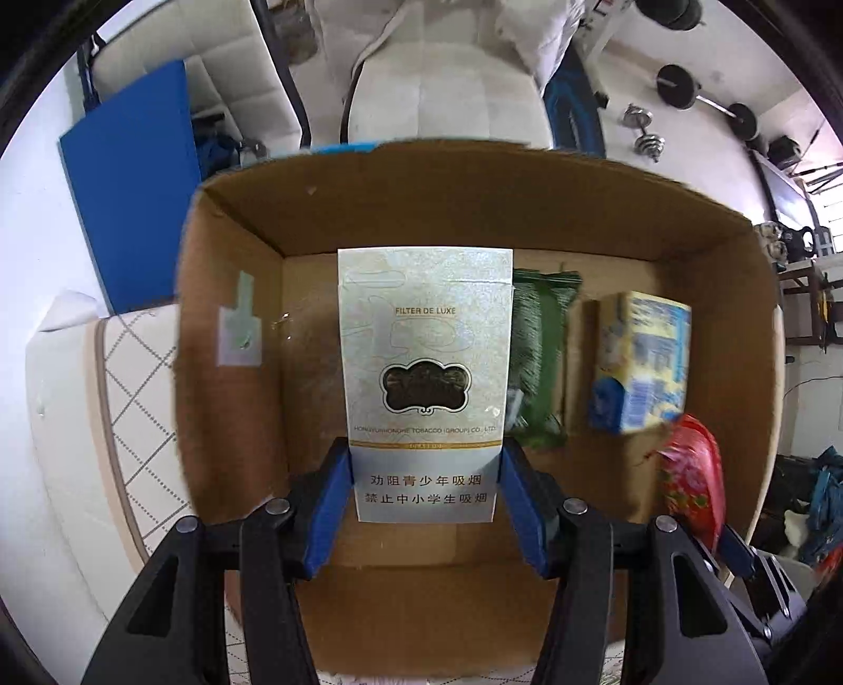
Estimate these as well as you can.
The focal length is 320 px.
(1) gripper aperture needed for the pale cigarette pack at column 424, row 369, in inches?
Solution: about 2.0 inches
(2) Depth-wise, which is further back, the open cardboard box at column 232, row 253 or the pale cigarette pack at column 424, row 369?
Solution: the open cardboard box
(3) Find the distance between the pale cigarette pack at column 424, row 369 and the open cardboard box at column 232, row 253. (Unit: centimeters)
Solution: about 12.0 centimeters
